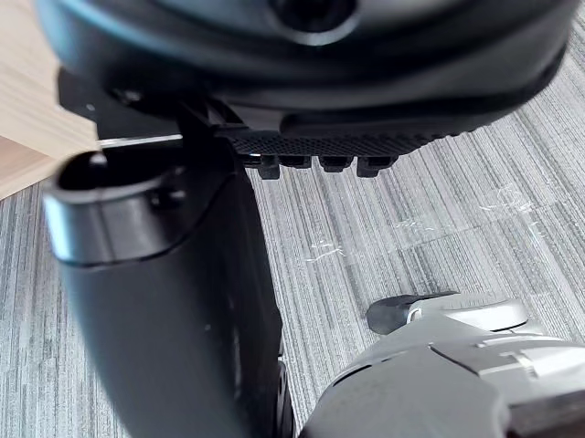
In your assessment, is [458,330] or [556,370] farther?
[458,330]

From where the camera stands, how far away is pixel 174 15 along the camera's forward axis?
0.040 m

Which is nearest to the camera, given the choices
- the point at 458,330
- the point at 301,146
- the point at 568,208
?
the point at 301,146

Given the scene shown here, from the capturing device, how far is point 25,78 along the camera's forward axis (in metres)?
0.303

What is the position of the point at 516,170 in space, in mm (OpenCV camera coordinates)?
(424, -103, 534)

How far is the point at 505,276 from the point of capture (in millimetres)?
497

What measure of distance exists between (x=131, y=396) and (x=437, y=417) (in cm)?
7.9

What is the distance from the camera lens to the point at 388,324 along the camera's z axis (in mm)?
492

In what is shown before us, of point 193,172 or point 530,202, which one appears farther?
point 530,202

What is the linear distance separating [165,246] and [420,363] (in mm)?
99

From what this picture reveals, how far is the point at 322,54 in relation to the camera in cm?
4.6

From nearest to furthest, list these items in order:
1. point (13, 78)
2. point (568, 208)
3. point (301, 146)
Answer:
point (301, 146), point (13, 78), point (568, 208)

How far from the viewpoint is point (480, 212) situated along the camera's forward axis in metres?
0.535

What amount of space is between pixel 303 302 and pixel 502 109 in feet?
1.846

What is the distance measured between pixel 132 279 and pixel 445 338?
0.146 m

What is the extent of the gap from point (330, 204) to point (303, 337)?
0.294 m

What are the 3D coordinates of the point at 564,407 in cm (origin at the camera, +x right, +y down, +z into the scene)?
(8.1, 5.6, 8.1)

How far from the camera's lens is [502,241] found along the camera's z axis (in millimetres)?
511

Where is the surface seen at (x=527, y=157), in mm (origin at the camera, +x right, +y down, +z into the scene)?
(447, -129, 534)

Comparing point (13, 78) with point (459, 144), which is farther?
point (459, 144)

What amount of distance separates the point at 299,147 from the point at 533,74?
0.197 feet

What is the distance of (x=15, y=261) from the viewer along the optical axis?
2.862ft

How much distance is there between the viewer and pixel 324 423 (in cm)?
8.8
